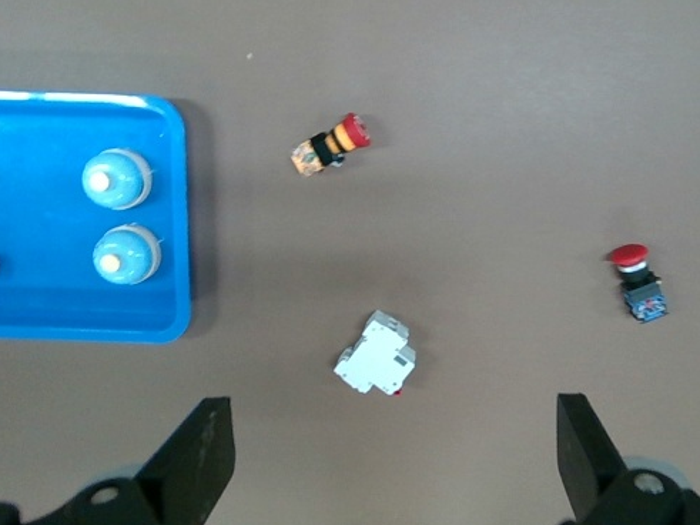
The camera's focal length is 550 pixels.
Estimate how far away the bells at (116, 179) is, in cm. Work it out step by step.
Real span ≈ 6.2 cm
Endpoints: (116, 149), (116, 209)
Span in pixels = 209 - 149 = 60 px
Depth = focal length × real span / span in pixels = 550 × 6.2 / 60 = 56.8 cm
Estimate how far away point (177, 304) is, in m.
0.58
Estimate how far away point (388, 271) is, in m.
0.61
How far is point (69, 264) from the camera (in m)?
0.61
